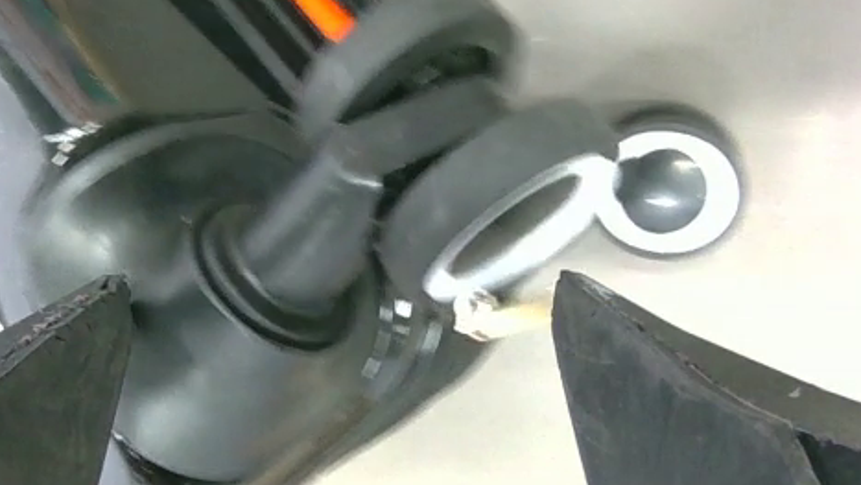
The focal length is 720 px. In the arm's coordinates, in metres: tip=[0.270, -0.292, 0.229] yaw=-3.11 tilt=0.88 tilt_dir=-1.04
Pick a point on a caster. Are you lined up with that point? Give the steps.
Caster: pixel (288, 238)
Where the gripper would land, going straight down: (339, 294)
Error right in the picture ~ -0.007 m
Error up in the picture ~ 0.012 m
Picture right, in the arm's axes = (cos(yaw), sin(yaw)) = (cos(-3.11), sin(-3.11)) = (-1.000, -0.032)
Picture up, in the arm's axes = (-sin(yaw), cos(yaw)) = (0.032, -1.000)
Move = error right * picture right + error up * picture up = -0.007 * (-1.000, -0.032) + 0.012 * (0.032, -1.000) = (0.007, -0.012) m
New position = tip + move = (0.270, -0.292) + (0.007, -0.012) = (0.277, -0.304) m
Length of the move = sqrt(0.007**2 + (-0.012)**2) = 0.014 m
Lined up (within 0.02 m)? 0.014 < 0.02, so yes
